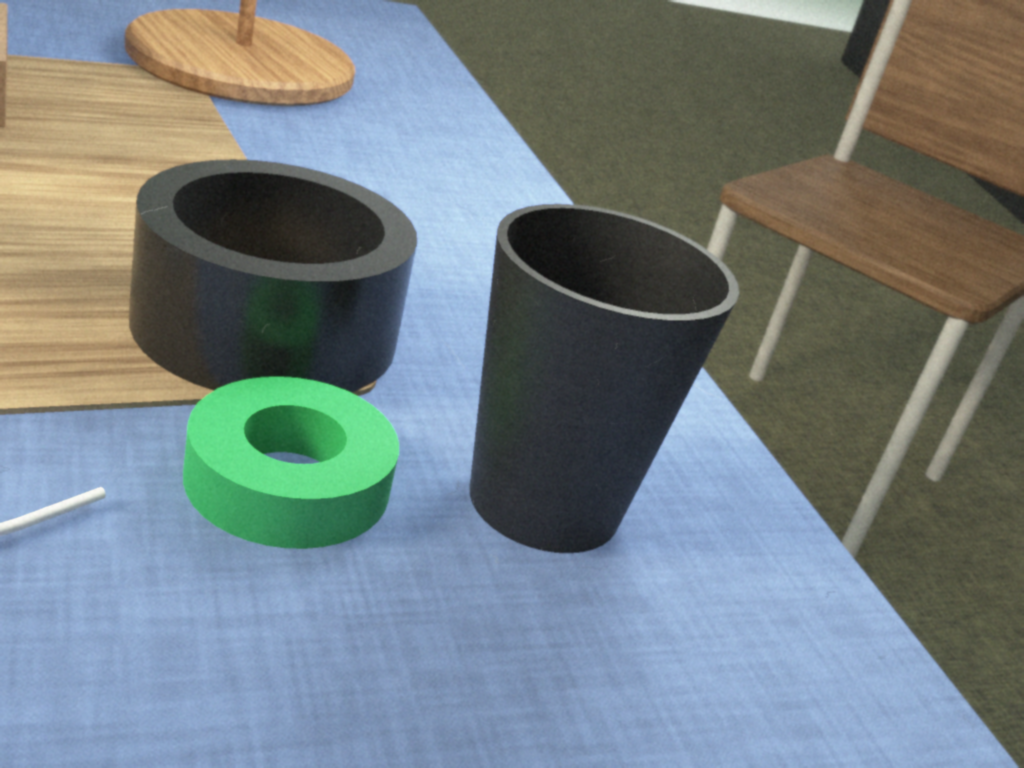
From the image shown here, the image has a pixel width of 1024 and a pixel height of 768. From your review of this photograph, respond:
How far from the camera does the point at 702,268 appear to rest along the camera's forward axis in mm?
363

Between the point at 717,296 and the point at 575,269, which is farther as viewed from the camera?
the point at 575,269

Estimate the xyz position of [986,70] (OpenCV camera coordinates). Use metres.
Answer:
(0.760, -0.502, 1.846)

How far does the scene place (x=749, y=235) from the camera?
9.637 feet

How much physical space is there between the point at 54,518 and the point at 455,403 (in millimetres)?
153

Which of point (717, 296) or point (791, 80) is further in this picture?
point (791, 80)

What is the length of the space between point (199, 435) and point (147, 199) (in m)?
0.104

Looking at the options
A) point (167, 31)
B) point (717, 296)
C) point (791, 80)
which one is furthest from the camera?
point (791, 80)

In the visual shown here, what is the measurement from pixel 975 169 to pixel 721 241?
1.543ft

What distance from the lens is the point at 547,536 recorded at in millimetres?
364

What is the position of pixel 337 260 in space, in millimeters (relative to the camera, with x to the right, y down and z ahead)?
(-70, -50, 462)

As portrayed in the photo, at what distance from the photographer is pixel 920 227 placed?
5.923ft

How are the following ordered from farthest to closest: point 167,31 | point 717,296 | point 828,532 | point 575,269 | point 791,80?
1. point 791,80
2. point 167,31
3. point 828,532
4. point 575,269
5. point 717,296

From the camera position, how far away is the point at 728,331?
95.20 inches

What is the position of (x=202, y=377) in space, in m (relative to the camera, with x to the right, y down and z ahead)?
(-0.107, -0.002, 0.397)

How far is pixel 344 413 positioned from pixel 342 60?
0.397m

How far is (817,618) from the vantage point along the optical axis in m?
0.371

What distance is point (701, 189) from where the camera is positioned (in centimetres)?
315.9

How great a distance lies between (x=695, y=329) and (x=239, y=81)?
405mm

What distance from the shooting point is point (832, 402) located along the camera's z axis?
2.249 m

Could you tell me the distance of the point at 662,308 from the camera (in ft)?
1.236

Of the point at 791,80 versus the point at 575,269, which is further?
the point at 791,80

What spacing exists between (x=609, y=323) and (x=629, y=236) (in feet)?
0.230
